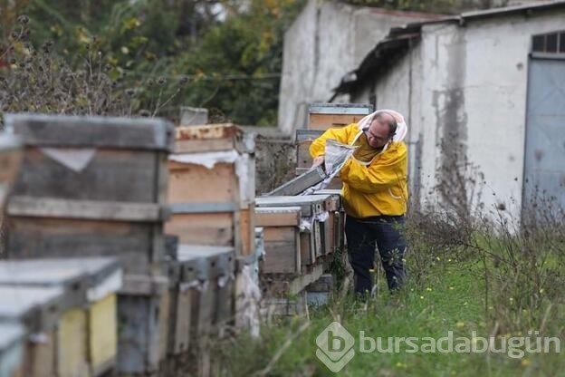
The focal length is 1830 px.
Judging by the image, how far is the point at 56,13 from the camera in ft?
174

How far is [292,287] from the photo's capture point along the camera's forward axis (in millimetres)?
13914

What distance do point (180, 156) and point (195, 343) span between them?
1.27 m

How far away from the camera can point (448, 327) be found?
1437cm

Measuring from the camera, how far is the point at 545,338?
12687 millimetres

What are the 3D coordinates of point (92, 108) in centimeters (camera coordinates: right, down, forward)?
(-188, -79, 1808)

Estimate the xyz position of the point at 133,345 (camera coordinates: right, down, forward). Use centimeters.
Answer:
(-74, 78, 902)

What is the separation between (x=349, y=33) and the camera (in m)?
46.3

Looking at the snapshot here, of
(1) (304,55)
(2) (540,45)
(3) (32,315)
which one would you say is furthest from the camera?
(1) (304,55)

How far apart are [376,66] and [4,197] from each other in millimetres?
31187

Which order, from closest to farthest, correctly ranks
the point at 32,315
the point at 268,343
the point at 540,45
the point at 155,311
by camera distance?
the point at 32,315 → the point at 155,311 → the point at 268,343 → the point at 540,45

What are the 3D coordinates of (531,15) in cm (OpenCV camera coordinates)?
(398, -276, 2925)

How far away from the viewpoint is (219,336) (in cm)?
1051

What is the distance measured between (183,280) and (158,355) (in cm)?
49

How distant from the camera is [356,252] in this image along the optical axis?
17.2 m

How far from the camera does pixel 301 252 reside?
14.6 m

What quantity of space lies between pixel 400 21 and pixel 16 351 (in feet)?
125

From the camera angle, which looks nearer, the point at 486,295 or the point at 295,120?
the point at 486,295

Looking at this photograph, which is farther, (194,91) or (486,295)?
(194,91)

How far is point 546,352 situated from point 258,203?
10.8ft

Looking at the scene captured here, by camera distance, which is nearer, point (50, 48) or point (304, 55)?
point (50, 48)

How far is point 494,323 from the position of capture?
13.2 m

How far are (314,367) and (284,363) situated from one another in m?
0.19
